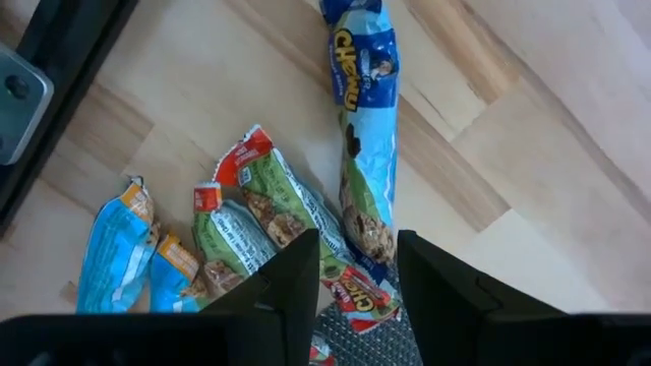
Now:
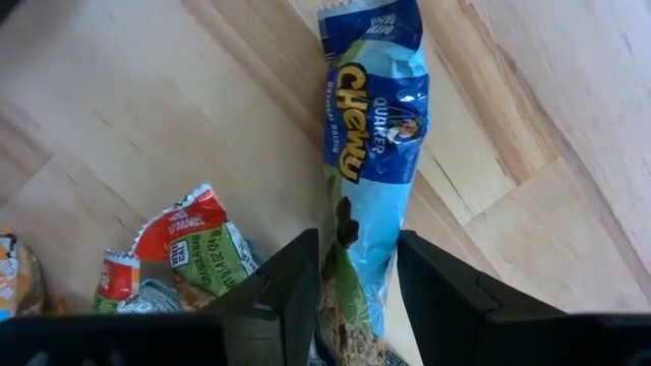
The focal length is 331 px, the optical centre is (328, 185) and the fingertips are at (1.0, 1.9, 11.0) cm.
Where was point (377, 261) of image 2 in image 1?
[379, 167]
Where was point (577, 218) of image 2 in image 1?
[544, 126]
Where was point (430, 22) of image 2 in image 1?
out of view
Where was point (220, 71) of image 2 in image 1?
[257, 49]
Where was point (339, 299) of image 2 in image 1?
[354, 197]
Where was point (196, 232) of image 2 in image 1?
[254, 159]
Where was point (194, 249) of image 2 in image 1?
[254, 170]
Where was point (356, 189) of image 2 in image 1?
[355, 116]
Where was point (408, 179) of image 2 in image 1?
[392, 103]
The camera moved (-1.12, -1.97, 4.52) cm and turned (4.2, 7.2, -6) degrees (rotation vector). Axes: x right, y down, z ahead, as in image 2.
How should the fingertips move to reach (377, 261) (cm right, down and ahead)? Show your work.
Match in image 1: (379, 167)
Lens distortion: small
Corrected for the turn = (379, 167) rotated by (-4.2, -7.2, 6) degrees = (337, 195)
Shift in y = 195 - 261 = -66 px
Pixels from centre = 195 - 185 = 10 px
Depth = (focal length * move down - pixels from centre * move ahead) / shift = (331 * (-1.97) - 10 * 4.52) / (-66) = (-652.07 - 45.2) / (-66) = -697.27 / (-66) = 10.6 cm
Right of the camera = (x - centre x) * depth / focal length = (377 - 328) * 10.6 / 331 = 1.6 cm
Down from the camera = (y - centre y) * depth / focal length = (261 - 185) * 10.6 / 331 = 2.4 cm
Offset = (right, down, depth) - fingertips = (1.6, 2.4, 10.6) - (1.0, 1.9, 11.0) = (0.6, 0.5, -0.4) cm
Between the fingers? yes
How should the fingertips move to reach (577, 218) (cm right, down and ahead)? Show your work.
Match in image 1: (544, 126)
Lens distortion: small
Corrected for the turn = (544, 126) rotated by (-4.2, -7.2, 6) degrees = (491, 173)
Shift in x = 491 - 577 = -86 px
Pixels from centre = 491 - 328 = 163 px
Depth = (focal length * move right - pixels from centre * move ahead) / shift = (331 * (-1.12) - 163 * 4.52) / (-86) = (-370.72 - 736.76) / (-86) = -1107.48 / (-86) = 12.9 cm
Right of the camera ≈ 9.9 cm
Down from the camera ≈ 1.3 cm
Offset = (right, down, depth) - fingertips = (9.9, 1.3, 12.9) - (1.0, 1.9, 11.0) = (8.9, -0.6, 1.9) cm
Between the fingers? no
